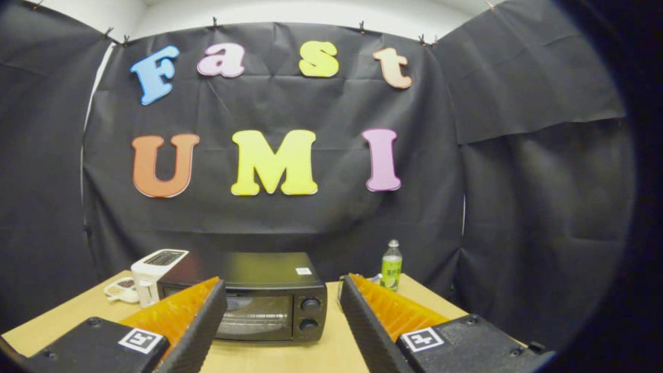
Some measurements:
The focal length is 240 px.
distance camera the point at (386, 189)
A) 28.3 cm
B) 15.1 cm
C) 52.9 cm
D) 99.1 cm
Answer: D) 99.1 cm
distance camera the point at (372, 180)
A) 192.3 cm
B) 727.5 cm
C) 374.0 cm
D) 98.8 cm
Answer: D) 98.8 cm
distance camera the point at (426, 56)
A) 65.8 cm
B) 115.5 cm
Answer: B) 115.5 cm
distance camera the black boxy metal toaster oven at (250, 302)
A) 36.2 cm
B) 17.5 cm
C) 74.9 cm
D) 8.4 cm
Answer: A) 36.2 cm
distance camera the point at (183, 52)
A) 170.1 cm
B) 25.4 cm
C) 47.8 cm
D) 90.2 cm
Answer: D) 90.2 cm
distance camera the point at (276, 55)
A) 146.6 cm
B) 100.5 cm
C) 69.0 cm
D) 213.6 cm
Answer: B) 100.5 cm
